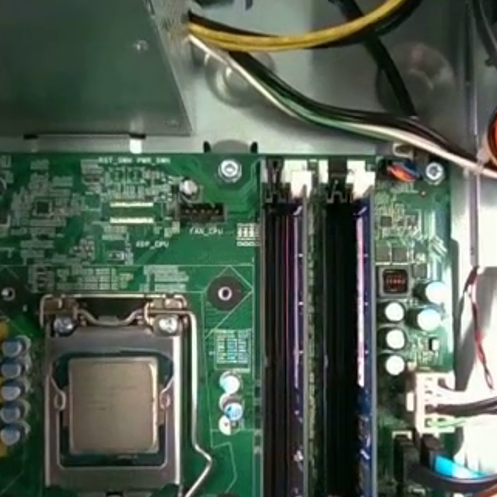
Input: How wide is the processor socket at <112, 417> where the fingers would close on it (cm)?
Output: 3.0 centimeters
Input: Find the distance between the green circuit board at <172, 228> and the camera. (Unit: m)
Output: 0.215 meters
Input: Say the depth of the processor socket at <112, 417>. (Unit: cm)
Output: 20.5 centimeters
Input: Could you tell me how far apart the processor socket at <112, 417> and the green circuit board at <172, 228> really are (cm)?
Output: 6.8 centimeters
